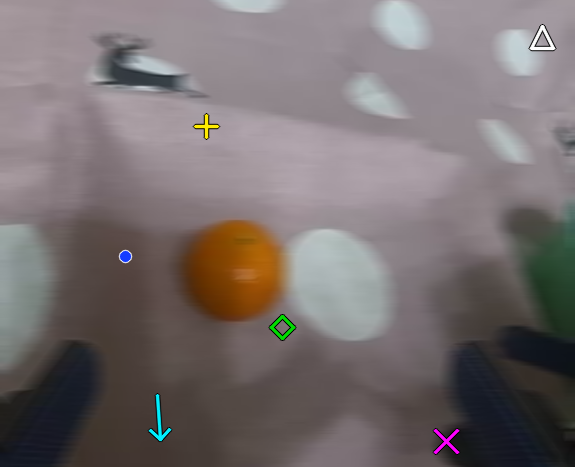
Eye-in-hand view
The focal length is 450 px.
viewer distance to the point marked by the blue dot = 0.198 m.
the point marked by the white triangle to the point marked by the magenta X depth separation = 0.331 m.
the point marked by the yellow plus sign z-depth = 0.244 m.
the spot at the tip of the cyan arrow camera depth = 0.165 m.
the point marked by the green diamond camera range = 0.223 m.
